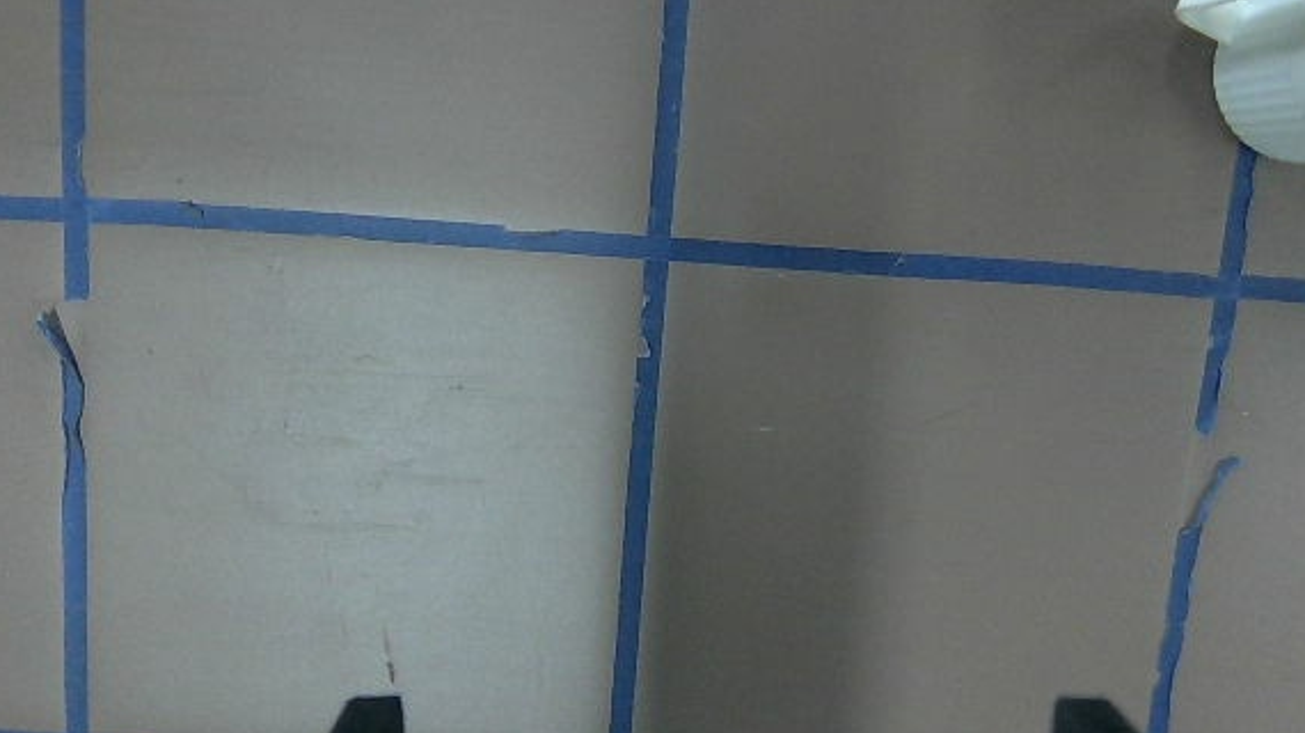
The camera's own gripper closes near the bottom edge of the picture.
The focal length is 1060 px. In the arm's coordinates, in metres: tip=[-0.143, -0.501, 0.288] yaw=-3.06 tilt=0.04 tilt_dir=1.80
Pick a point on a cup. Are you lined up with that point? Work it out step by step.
Cup: pixel (1292, 53)
Where the gripper would land: (664, 380)
Offset right in the picture ≈ 0.228 m
Offset up in the picture ≈ 0.127 m
Picture right, in the arm's axes = (cos(yaw), sin(yaw)) = (cos(-3.06), sin(-3.06)) = (-0.997, -0.082)
Picture up, in the arm's axes = (-sin(yaw), cos(yaw)) = (0.082, -0.997)
Move = offset right × picture right + offset up × picture up = 0.228 × (-0.997, -0.082) + 0.127 × (0.082, -0.997) = (-0.217, -0.145) m
Goal = tip + move = (-0.143, -0.501) + (-0.217, -0.145) = (-0.360, -0.646) m
Length of the move = √((-0.217)² + (-0.145)²) = 0.261 m
Lined up (within 0.02 m)? 0.261 ≥ 0.02, so no
